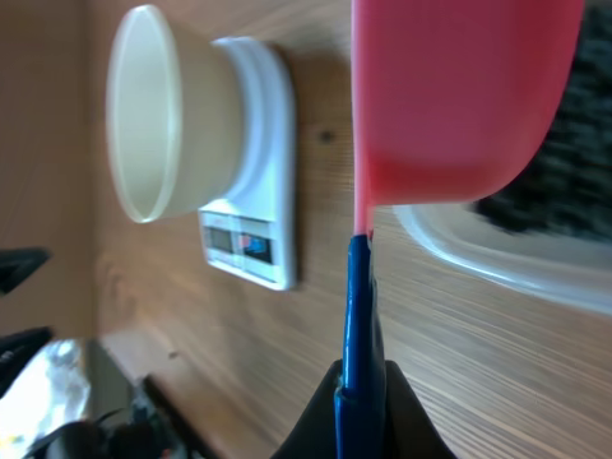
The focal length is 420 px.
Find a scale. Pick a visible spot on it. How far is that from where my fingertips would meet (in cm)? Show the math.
Where the fingertips would meet: at (366, 380), depth ≈ 9.5 cm
Scale: at (247, 218), depth ≈ 37.7 cm
Ahead = object depth - fingertip depth = 37.7 - 9.5 = 28.2 cm
Right of the fingertips ≈ -10.8 cm
Down from the fingertips ≈ -4.4 cm
Straight-line distance = √(ahead² + right² + down²) = √(28.2² + (-10.8)² + (-4.4)²) = 30.5 cm
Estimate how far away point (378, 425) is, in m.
0.06
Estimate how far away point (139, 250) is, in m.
0.71
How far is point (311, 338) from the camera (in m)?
0.36
